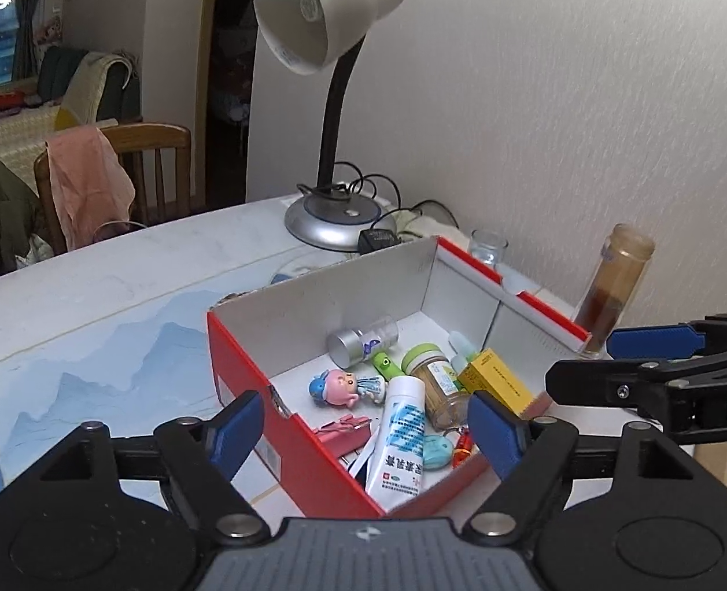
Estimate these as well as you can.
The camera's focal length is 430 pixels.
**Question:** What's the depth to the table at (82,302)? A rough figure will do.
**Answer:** Estimated at 45 centimetres.

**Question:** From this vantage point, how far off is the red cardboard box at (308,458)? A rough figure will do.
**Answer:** The red cardboard box at (308,458) sits about 26 centimetres away.

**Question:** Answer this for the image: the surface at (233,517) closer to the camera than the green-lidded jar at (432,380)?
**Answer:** Yes

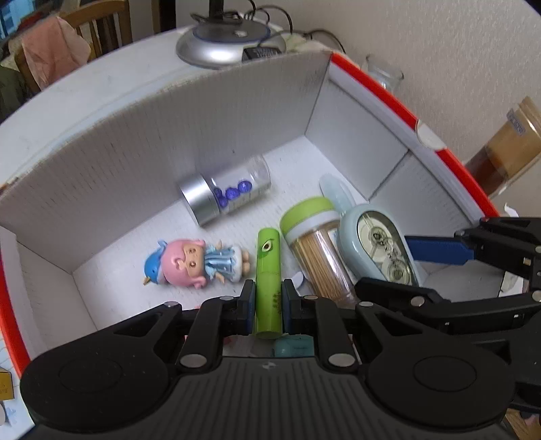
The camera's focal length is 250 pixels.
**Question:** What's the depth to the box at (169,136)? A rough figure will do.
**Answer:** Estimated at 15 centimetres.

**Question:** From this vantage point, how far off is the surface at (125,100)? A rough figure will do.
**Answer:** The surface at (125,100) sits about 26 centimetres away.

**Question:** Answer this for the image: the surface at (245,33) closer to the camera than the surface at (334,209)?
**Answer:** No

